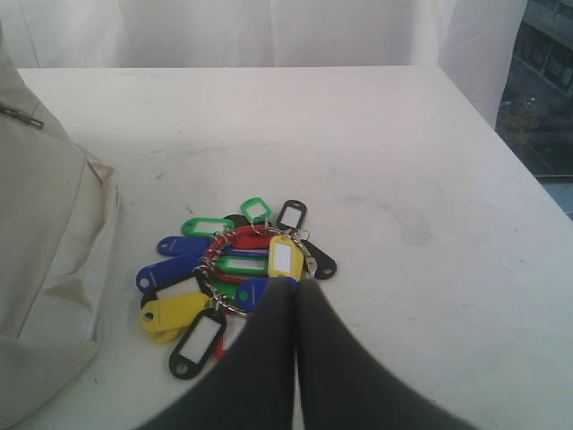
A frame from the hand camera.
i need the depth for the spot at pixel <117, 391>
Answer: 26.6 cm
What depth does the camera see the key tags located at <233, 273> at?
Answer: 33.0 cm
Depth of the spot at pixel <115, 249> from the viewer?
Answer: 36.6 cm
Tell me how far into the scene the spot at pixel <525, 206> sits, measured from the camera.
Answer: 42.3 cm
